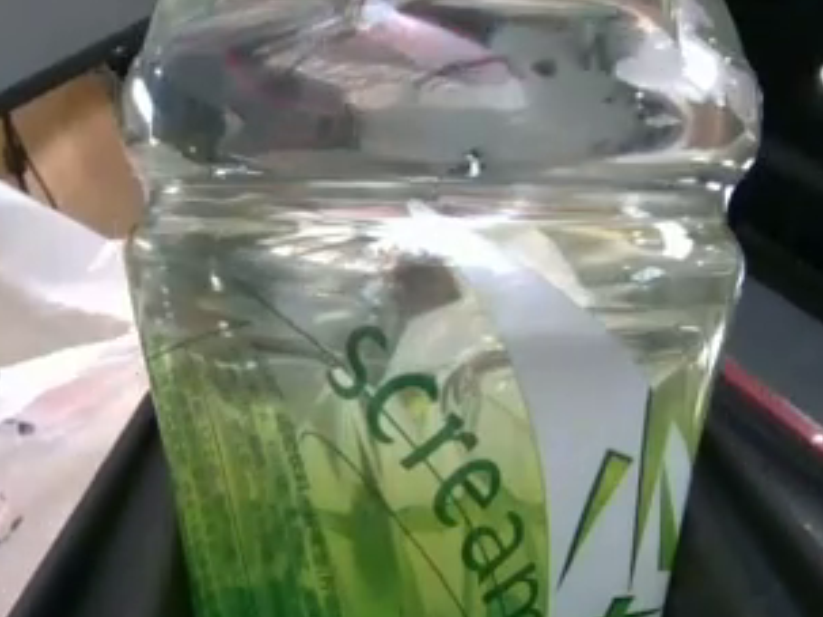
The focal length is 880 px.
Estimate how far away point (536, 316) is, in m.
0.075
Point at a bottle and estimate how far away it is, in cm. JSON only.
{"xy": [438, 485], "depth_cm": 7.8}
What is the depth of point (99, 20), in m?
0.560
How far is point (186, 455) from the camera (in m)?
0.087
